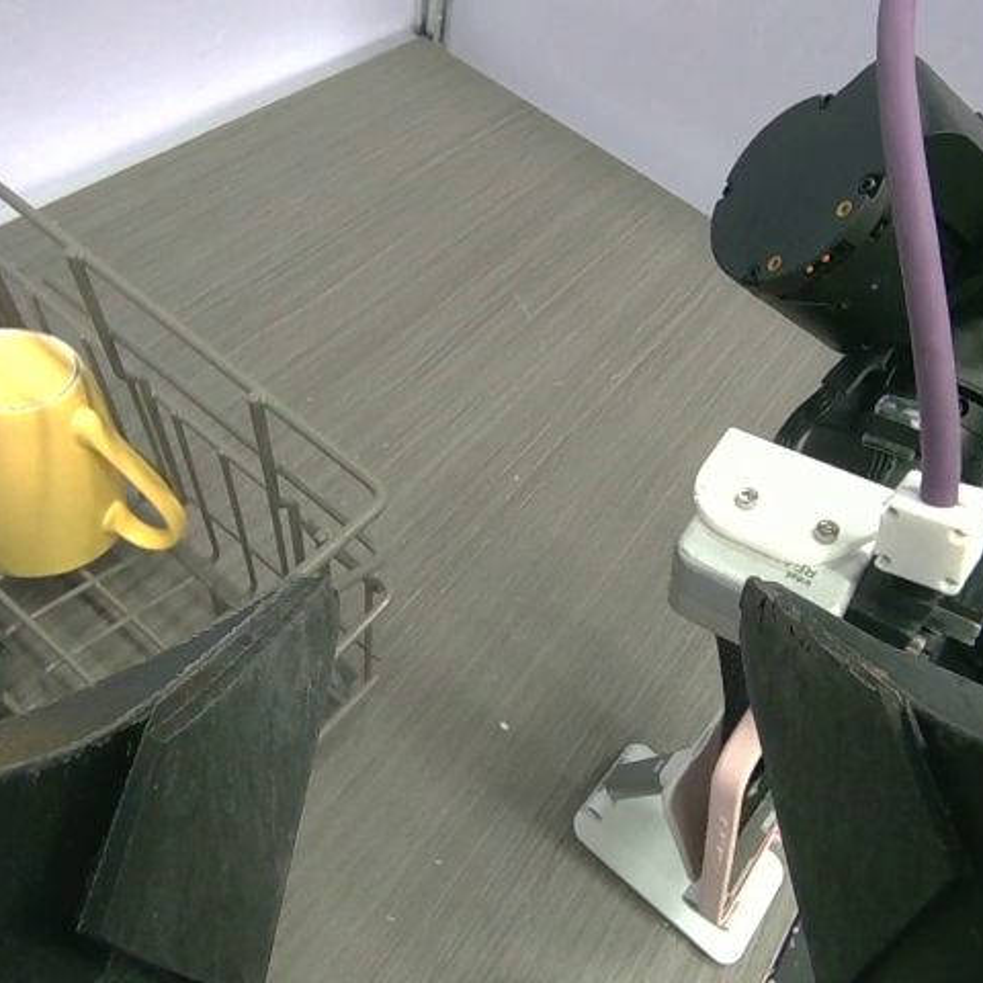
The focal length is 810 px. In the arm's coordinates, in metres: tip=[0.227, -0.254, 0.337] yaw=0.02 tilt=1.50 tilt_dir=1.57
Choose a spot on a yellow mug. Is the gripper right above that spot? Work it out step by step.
Yellow mug: pixel (31, 465)
Going straight down, the gripper lands at: (421, 892)
Offset right in the image ~ -0.191 m
Offset up in the image ~ 0.145 m
Image right, in the arm's axes = (cos(yaw), sin(yaw)) = (cos(0.02), sin(0.02)) = (1.000, 0.020)
Image up, in the arm's axes = (-sin(yaw), cos(yaw)) = (-0.020, 1.000)
Move = offset right * image right + offset up * image up = -0.191 * (1.000, 0.020) + 0.145 * (-0.020, 1.000) = (-0.194, 0.141) m
Goal = tip + move = (0.227, -0.254) + (-0.194, 0.141) = (0.033, -0.113) m
Distance to move = sqrt((-0.194)**2 + 0.141**2) = 0.240 m
Lined up (within 0.02 m)? 0.240 >= 0.02, so no
